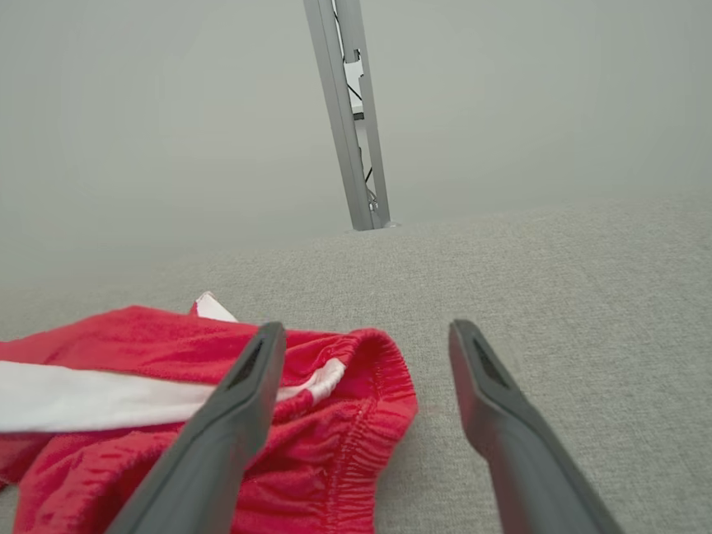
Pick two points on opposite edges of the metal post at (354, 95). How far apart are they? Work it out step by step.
Physical size ≈ 7.1 cm
Edge pixels: (325, 100), (373, 93)
Apparent size = √((373 − 325)² + (100 − 93)²) = 49 px
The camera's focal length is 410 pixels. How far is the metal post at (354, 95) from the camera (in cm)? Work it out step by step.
Distance = focal length × physical size / apparent size = 410 × 7.1 / 49 = 59.4 cm
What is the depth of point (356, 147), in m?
0.638
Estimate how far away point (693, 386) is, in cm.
18.2
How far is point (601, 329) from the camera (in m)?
0.223
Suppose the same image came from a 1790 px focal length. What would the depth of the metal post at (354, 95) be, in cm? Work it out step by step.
Distance = focal length × physical size / apparent size = 1790 × 7.1 / 49 = 259.4 cm
